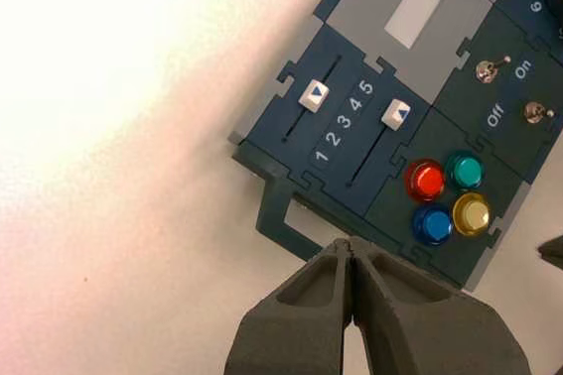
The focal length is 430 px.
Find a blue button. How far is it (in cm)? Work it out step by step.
Location: (433, 220)
Edges: (432, 204), (432, 245)
Span in the image = 245 - 204 = 41 px
True span ≈ 3.0 cm
Distance from the camera = focal length · true span / span in the image = 430 · 3.0 / 41 = 31.5 cm
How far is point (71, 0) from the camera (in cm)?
33.3
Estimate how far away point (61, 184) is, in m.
0.334
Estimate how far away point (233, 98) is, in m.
0.367
